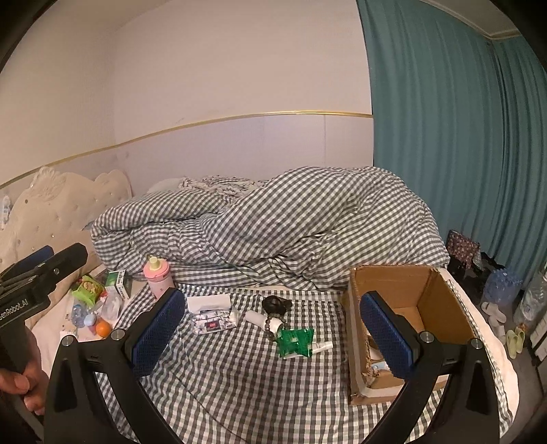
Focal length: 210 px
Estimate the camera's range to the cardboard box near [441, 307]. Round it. 0.34 m.
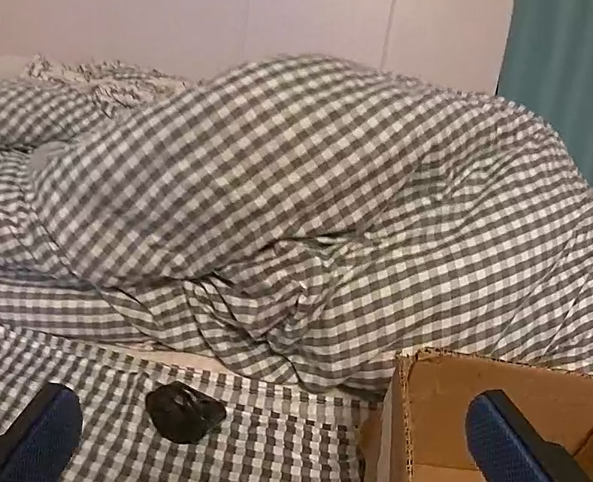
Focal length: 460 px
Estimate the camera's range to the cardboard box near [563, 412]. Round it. 0.35 m.
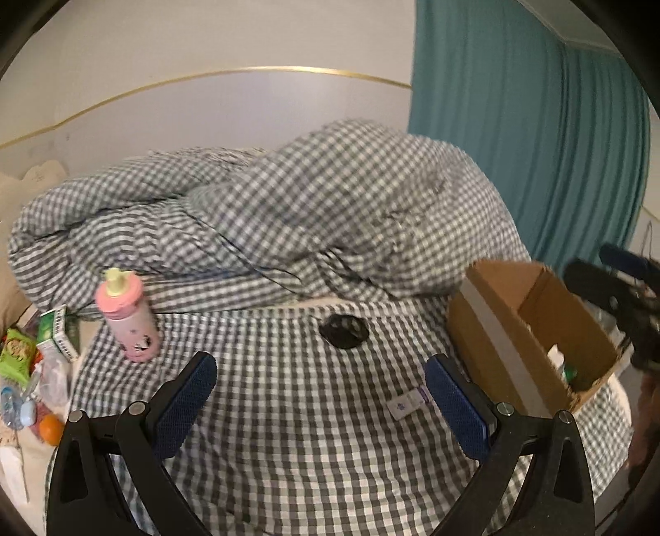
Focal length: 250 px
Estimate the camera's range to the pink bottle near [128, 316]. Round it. 0.29 m.
